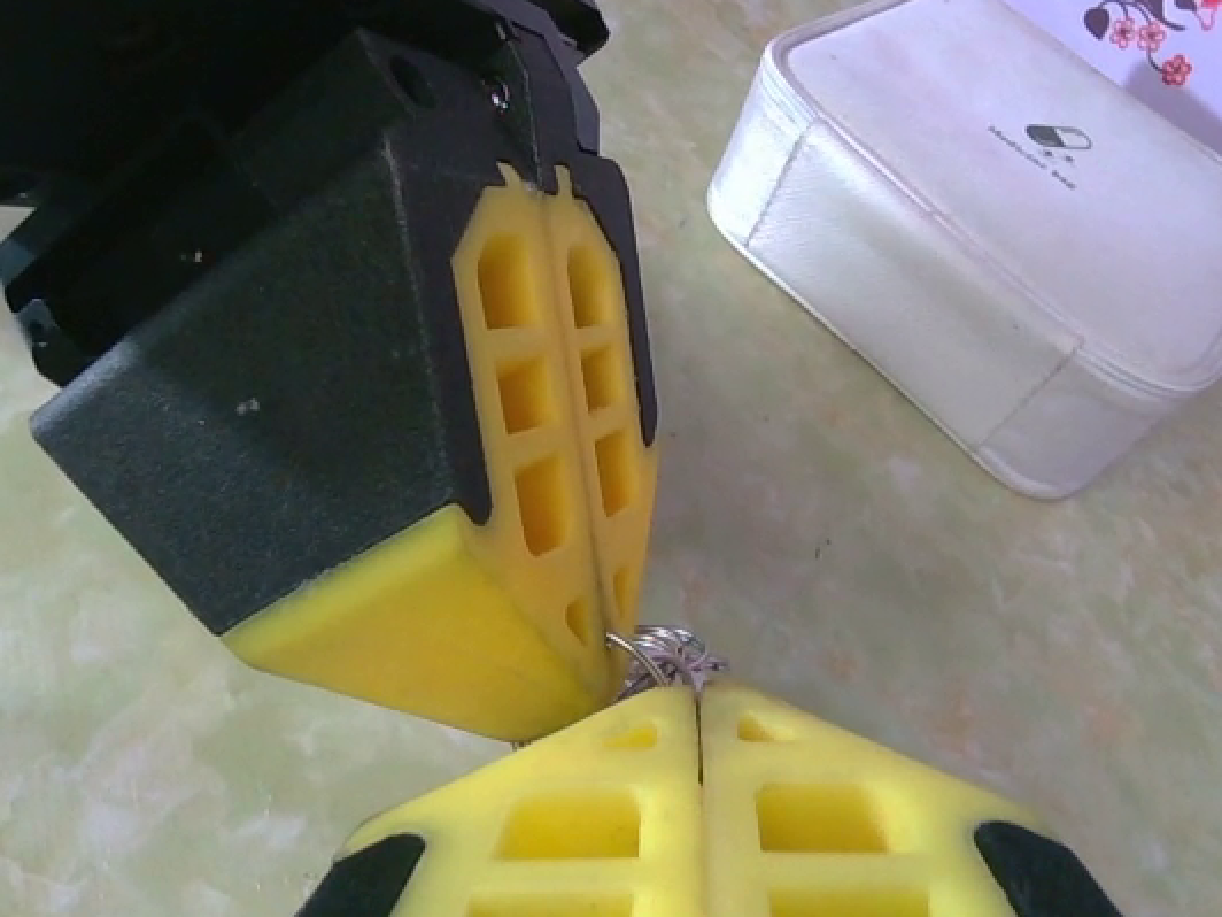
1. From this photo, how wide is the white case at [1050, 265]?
Somewhere near 0.246 metres.
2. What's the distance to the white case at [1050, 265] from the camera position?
0.395 metres or so.
